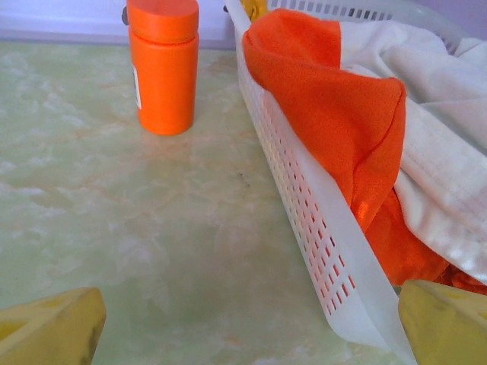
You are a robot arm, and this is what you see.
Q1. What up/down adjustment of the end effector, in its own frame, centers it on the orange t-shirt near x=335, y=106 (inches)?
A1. 1.9 up

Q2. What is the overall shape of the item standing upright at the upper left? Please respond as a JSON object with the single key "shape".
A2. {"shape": "cylindrical"}

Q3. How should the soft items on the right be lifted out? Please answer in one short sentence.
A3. Pinch a raised fold of the fabric and lift it slowly so that it does not snag on the basket.

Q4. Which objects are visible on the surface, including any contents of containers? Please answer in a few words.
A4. Orange bottle, white basket, orange and white cloths

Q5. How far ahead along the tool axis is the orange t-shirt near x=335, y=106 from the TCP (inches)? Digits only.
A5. 2.3

